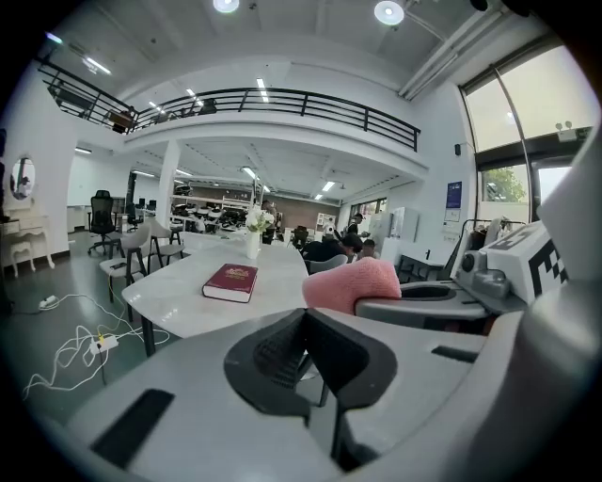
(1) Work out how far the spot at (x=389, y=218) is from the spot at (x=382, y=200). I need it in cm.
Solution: 145.5 cm
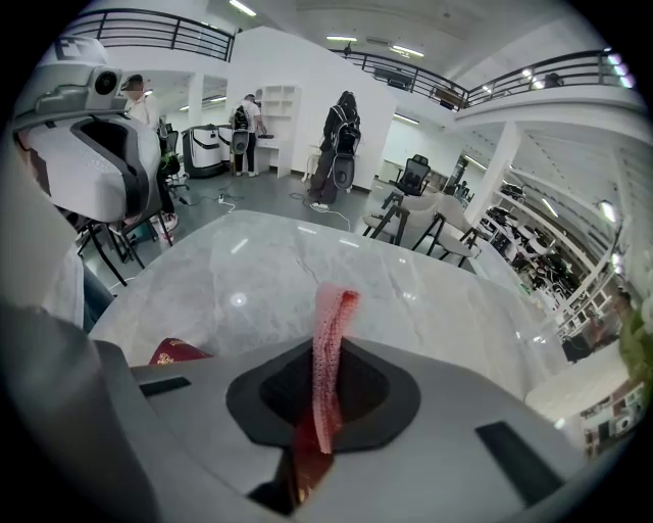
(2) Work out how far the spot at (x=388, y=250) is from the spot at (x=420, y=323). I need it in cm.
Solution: 15.5 cm
